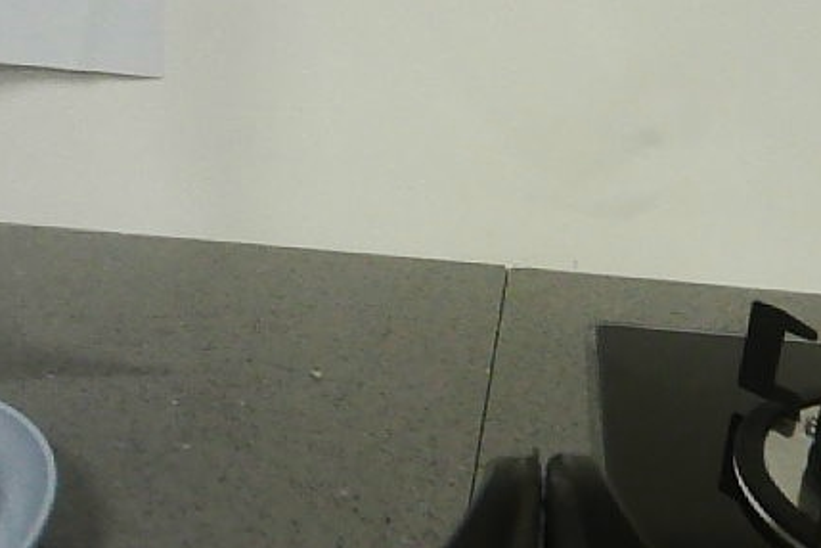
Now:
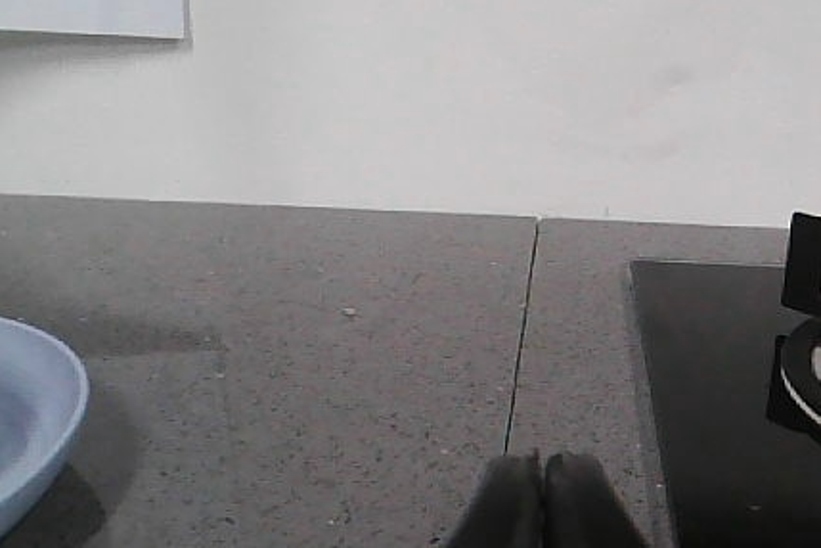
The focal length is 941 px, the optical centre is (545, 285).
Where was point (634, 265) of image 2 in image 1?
[599, 329]
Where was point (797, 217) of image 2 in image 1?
[757, 306]
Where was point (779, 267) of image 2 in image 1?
[738, 341]
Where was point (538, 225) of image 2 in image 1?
[508, 275]
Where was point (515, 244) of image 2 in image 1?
[484, 297]
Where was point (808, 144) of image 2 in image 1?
[773, 209]
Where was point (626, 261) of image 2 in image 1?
[592, 323]
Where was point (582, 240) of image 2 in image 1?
[549, 297]
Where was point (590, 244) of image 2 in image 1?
[557, 302]
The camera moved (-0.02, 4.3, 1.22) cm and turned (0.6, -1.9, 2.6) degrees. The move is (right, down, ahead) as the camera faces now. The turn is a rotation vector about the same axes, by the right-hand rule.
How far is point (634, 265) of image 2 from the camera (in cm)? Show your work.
Same point in image 1: (599, 329)
Lens distortion: small
Corrected for the turn = (599, 329) rotated by (-0.6, 1.9, -2.6) degrees = (633, 336)
Disparity in y = 336 - 265 = 71 px
Pixels from centre = 336 - 285 = 51 px
Depth = (focal length * move down - pixels from centre * move ahead) / disparity = (941 * 4.3 - 51 * 1.22) / 71 = (4046.3 - 62.22) / 71 = 3984.08 / 71 = 56.1 cm
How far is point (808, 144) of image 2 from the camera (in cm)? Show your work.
Same point in image 1: (773, 209)
Lens distortion: small
Corrected for the turn = (773, 209) rotated by (-0.6, 1.9, -2.6) degrees = (803, 207)
Disparity in y = 207 - 144 = 63 px
Pixels from centre = 207 - 285 = -78 px
Depth = (focal length * move down - pixels from centre * move ahead) / disparity = (941 * 4.3 - (-78) * 1.22) / 63 = (4046.3 - (-95.16)) / 63 = 4141.46 / 63 = 65.7 cm
